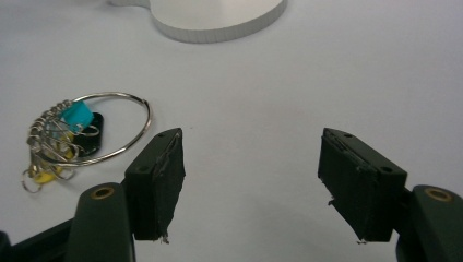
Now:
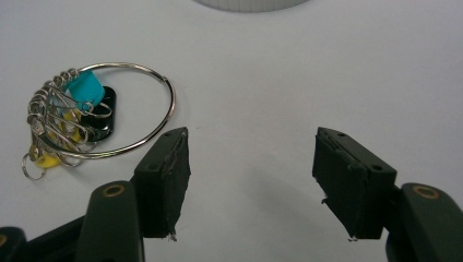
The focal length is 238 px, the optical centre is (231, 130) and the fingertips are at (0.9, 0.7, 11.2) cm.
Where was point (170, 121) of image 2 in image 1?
[147, 134]
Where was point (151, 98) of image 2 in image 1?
[132, 118]
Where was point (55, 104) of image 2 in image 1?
[51, 129]
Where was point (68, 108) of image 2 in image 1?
[62, 131]
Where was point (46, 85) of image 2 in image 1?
[44, 114]
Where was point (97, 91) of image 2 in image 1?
[87, 116]
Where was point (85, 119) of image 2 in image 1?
[76, 139]
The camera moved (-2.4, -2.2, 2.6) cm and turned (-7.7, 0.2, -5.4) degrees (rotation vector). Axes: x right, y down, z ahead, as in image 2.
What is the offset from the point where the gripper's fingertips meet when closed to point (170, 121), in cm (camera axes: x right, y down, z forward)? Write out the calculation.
Match in image 1: (147, 134)
Lens distortion: small
Corrected for the turn = (147, 134) rotated by (7.7, -0.2, 5.4) degrees = (147, 94)
Shift in y = 94 - 121 = -27 px
Pixels from centre = 94 - 130 = -36 px
Depth = (focal length · move down - pixels from centre · move ahead) / shift = (238 · (-2.2) - (-36) · 2.6) / (-27) = (-523.6 - (-93.6)) / (-27) = -430 / (-27) = 15.9 cm
Right of the camera = (x - centre x) · depth / focal length = (170 - 231) · 15.9 / 238 = -4.1 cm
Down from the camera = (y - centre y) · depth / focal length = (121 - 130) · 15.9 / 238 = -0.6 cm
Offset = (right, down, depth) - fingertips = (-4.1, -0.6, 15.9) - (0.9, 0.7, 11.2) = (-5.0, -1.3, 4.7) cm
Between the fingers? no
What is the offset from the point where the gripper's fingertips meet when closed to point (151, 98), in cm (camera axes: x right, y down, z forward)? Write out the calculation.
Match in image 1: (132, 118)
Lens distortion: small
Corrected for the turn = (132, 118) rotated by (7.7, -0.2, 5.4) degrees = (132, 76)
Shift in y = 76 - 98 = -22 px
Pixels from centre = 76 - 130 = -54 px
Depth = (focal length · move down - pixels from centre · move ahead) / shift = (238 · (-2.2) - (-54) · 2.6) / (-22) = (-523.6 - (-140.4)) / (-22) = -383.2 / (-22) = 17.4 cm
Right of the camera = (x - centre x) · depth / focal length = (151 - 231) · 17.4 / 238 = -5.8 cm
Down from the camera = (y - centre y) · depth / focal length = (98 - 130) · 17.4 / 238 = -2.3 cm
Offset = (right, down, depth) - fingertips = (-5.8, -2.3, 17.4) - (0.9, 0.7, 11.2) = (-6.7, -3.0, 6.2) cm
Between the fingers? no
